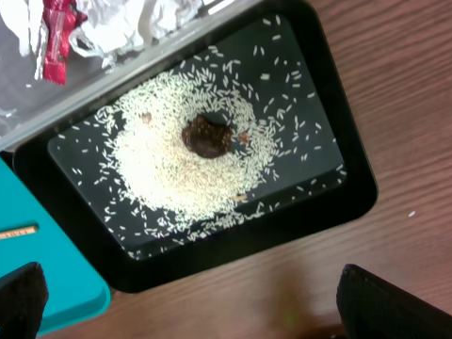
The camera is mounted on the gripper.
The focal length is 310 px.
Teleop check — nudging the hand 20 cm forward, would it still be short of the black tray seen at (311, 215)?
no

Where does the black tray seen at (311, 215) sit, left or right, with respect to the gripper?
right

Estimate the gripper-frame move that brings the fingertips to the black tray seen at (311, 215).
11.2 cm to the right, 8.7 cm down, 17.1 cm forward

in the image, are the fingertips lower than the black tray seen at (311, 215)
yes

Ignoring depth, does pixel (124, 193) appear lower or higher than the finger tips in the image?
higher

